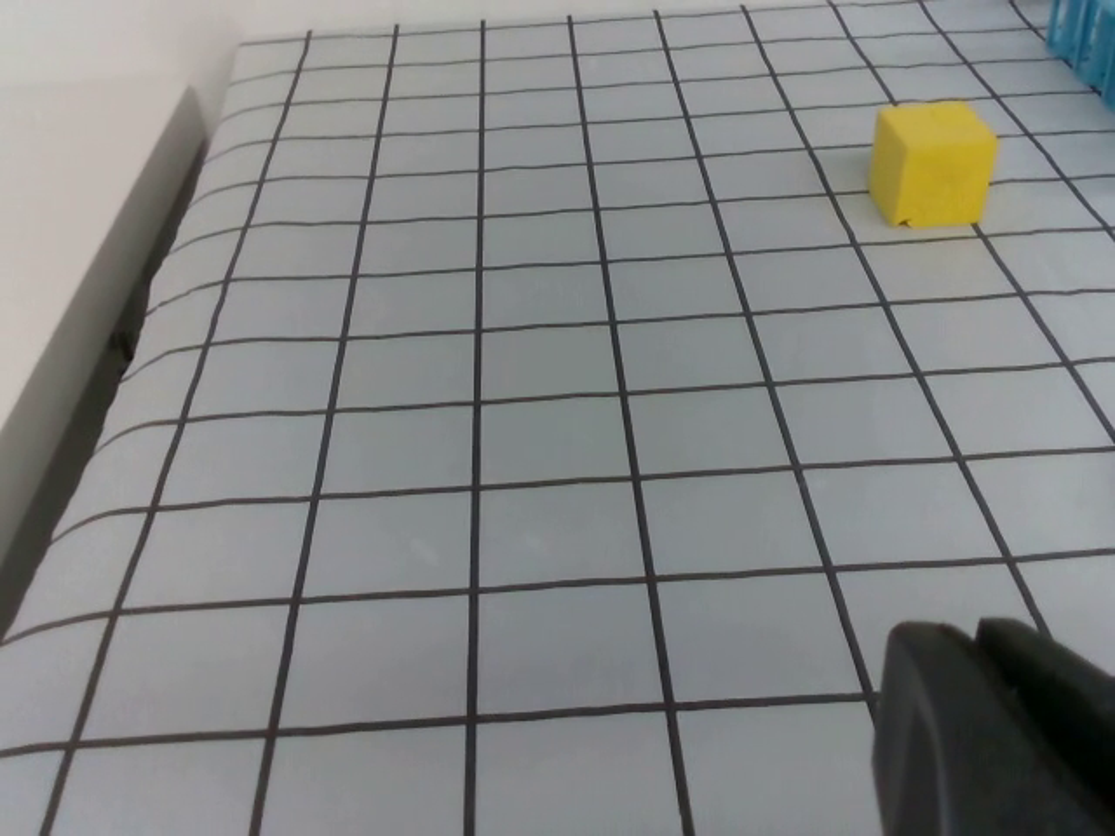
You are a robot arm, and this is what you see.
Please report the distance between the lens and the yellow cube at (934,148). 0.430 metres
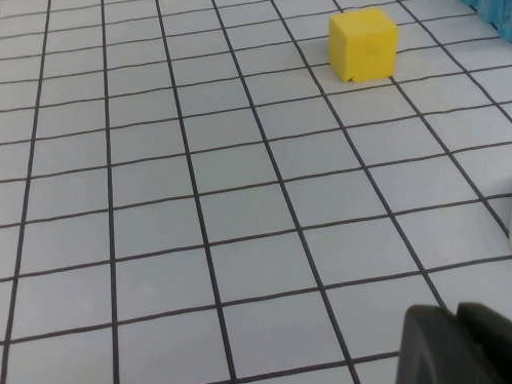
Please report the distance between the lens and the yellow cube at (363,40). 0.441 metres
